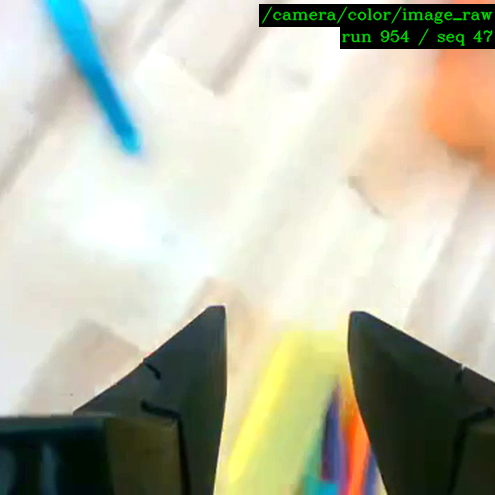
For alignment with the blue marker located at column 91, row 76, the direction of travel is left.
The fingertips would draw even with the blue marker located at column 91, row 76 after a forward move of 11.9 centimeters.
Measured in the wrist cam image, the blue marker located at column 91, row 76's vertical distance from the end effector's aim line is 6.2 centimeters up.
